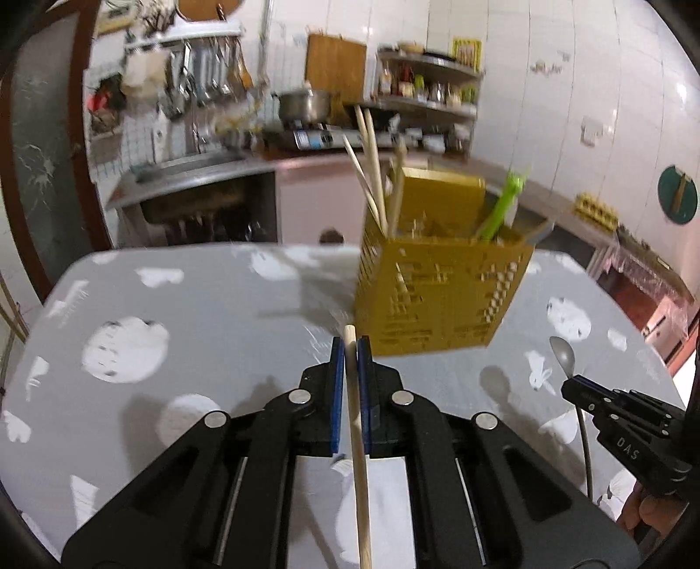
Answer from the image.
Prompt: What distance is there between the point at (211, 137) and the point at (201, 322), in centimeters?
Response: 120.9 cm

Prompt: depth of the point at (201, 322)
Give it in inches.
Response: 10.2 in

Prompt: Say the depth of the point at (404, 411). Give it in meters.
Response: 0.068 m

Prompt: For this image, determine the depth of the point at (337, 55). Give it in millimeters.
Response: 1218 mm

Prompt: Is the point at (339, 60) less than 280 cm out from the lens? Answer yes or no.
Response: Yes

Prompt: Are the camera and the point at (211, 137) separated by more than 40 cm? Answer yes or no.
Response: Yes

